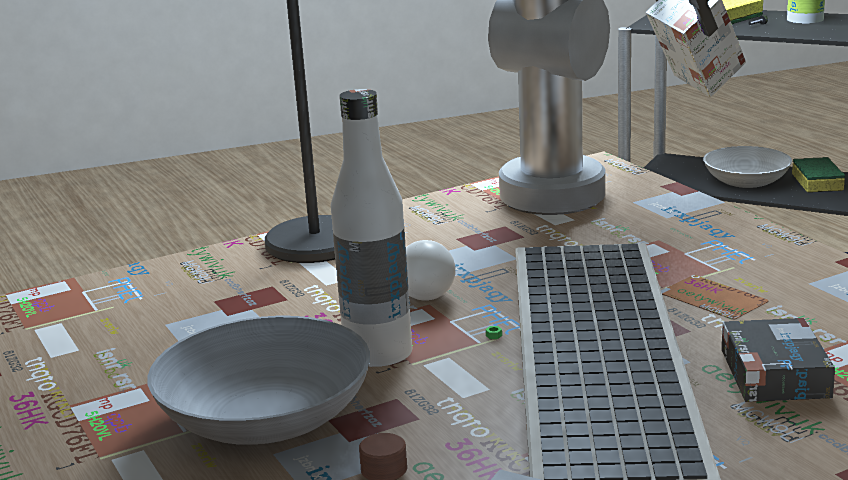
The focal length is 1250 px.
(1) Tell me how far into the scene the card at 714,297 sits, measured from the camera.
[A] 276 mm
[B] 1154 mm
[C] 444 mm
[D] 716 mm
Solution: B
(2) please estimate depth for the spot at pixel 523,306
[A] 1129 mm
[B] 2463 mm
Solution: A
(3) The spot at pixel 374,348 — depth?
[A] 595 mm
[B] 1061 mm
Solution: B
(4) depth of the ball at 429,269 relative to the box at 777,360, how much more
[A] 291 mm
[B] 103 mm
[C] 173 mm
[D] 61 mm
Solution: C
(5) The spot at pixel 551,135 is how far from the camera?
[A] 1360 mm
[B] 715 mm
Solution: A
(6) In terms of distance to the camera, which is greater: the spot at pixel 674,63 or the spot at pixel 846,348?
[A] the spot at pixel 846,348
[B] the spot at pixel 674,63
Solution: B
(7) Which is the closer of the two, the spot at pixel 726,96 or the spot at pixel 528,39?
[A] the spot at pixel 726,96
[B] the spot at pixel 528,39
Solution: B
